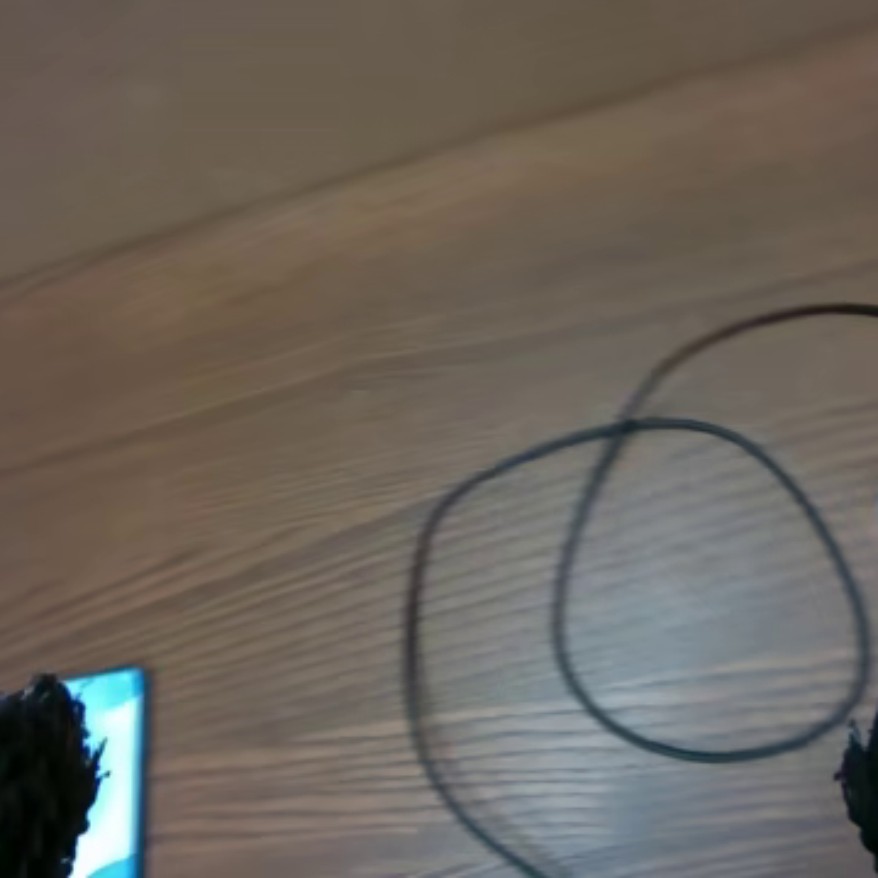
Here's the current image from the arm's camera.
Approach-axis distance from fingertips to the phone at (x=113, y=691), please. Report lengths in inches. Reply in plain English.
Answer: The approach depth from the fingertips to the phone at (x=113, y=691) is about 11.1 inches.
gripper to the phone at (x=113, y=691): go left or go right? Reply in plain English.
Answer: The phone at (x=113, y=691) is positioned to the gripper's left.
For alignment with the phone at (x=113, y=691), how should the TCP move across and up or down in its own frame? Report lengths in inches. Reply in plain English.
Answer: The alignment correction needed for the phone at (x=113, y=691) in the gripper frame is 8.7 inches to the left and 10.1 inches down.
